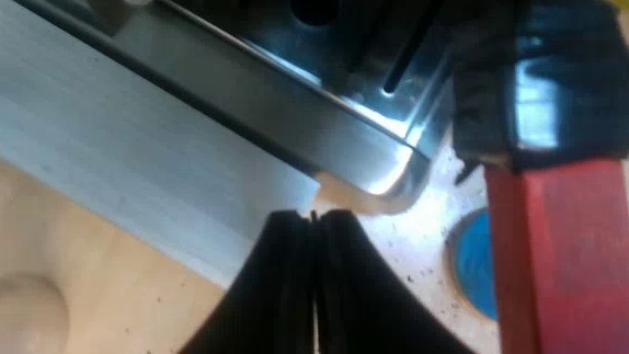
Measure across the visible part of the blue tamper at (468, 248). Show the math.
True size: about 3.8 cm
Endpoints: (466, 215), (473, 306)
Size in pixels = sqrt((473 - 466)^2 + (306 - 215)^2) = 91 px
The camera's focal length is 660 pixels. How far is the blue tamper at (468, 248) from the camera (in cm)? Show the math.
Distance from the camera = focal length * true size / size in pixels = 660 * 3.8 / 91 = 27.6 cm
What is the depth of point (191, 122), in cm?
24.4
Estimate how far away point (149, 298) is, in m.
0.28
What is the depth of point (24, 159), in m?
0.24
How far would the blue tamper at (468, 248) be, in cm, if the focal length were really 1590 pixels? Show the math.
Distance from the camera = focal length * true size / size in pixels = 1590 * 3.8 / 91 = 66.4 cm
